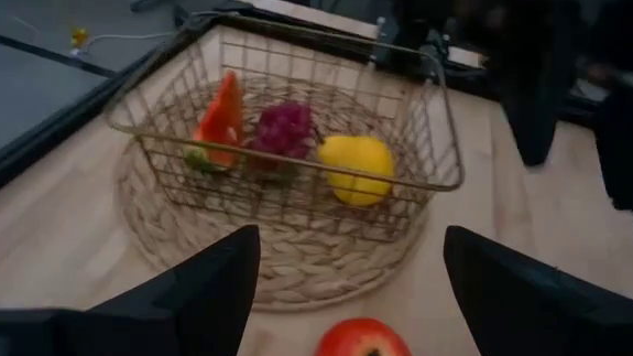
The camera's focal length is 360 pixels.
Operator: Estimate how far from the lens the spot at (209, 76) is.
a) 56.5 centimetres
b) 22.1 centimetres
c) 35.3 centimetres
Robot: a)
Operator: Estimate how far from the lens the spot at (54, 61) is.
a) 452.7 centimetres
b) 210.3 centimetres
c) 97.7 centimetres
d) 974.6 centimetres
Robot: b)
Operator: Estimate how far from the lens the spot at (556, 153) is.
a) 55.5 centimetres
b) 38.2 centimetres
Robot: a)
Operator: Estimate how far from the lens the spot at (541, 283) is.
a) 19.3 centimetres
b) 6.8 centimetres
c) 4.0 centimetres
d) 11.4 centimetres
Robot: b)
